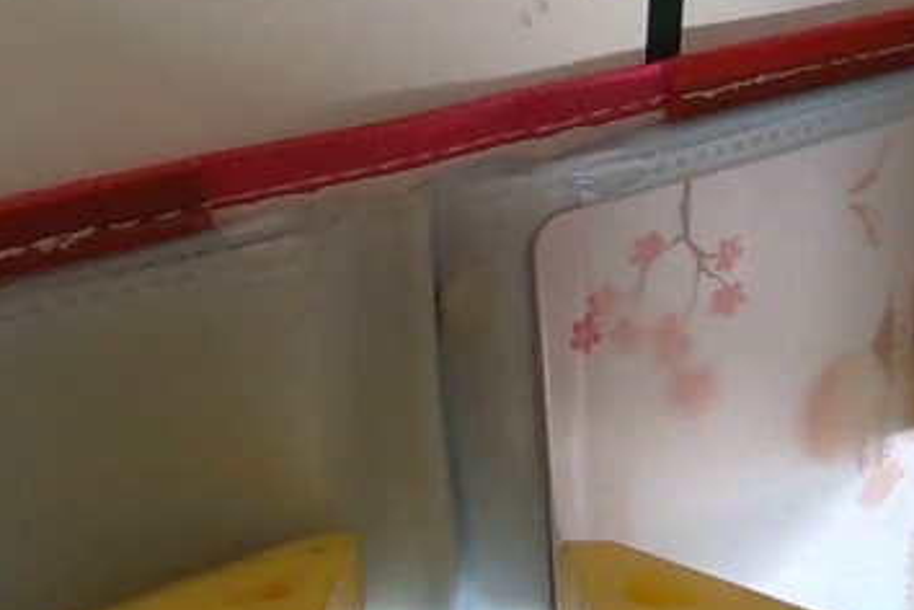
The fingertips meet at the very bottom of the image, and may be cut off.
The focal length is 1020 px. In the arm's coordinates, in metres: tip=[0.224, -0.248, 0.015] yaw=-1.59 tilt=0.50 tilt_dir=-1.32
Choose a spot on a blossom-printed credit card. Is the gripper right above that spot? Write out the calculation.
Blossom-printed credit card: pixel (744, 319)
Going straight down, the gripper lands at: (456, 584)
Offset right in the picture ~ 0.030 m
Offset up in the picture ~ 0.022 m
Picture right, in the arm's axes = (cos(yaw), sin(yaw)) = (cos(-1.59), sin(-1.59)) = (-0.019, -1.000)
Picture up, in the arm's axes = (-sin(yaw), cos(yaw)) = (1.000, -0.019)
Move = offset right * picture right + offset up * picture up = 0.030 * (-0.019, -1.000) + 0.022 * (1.000, -0.019) = (0.021, -0.030) m
Goal = tip + move = (0.224, -0.248) + (0.021, -0.030) = (0.245, -0.278) m
Length of the move = sqrt(0.021**2 + (-0.030)**2) = 0.037 m
Lined up (within 0.02 m)? 0.037 >= 0.02, so no
